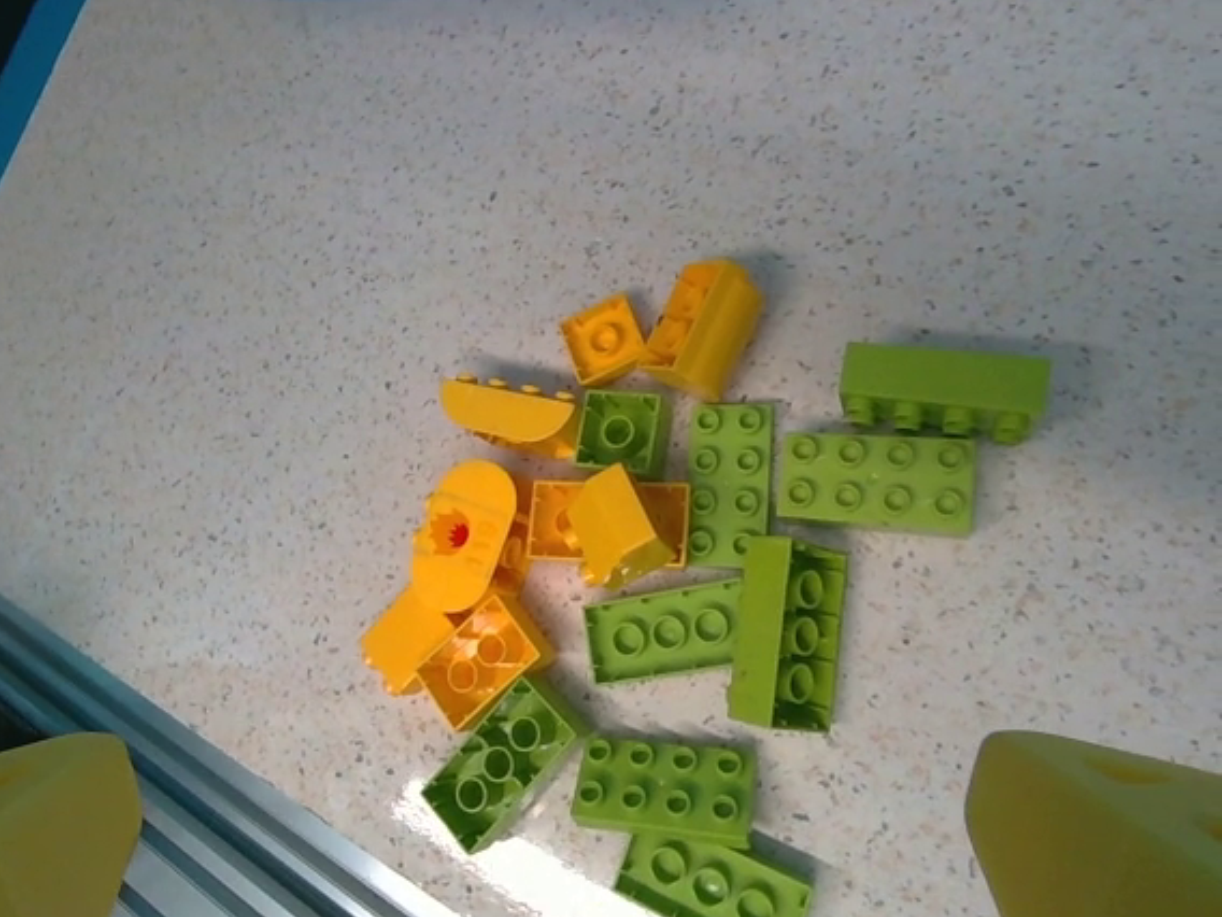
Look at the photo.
[request] Determine whether the orange lego located at (603, 336) is narrower than 2 inches. True or false?
[reply] true
[request] Measured side to side, is the green brick located at (908, 485) larger than 0.69 inches? True or false?
[reply] true
[request] Give me the range from the camera to the green brick located at (908, 485). (in inches) Round it.
[reply] 11 inches
[request] How much distance lies between the orange lego located at (603, 336) and the green lego located at (951, 390), point to point in inches? Round it.
[reply] 6 inches
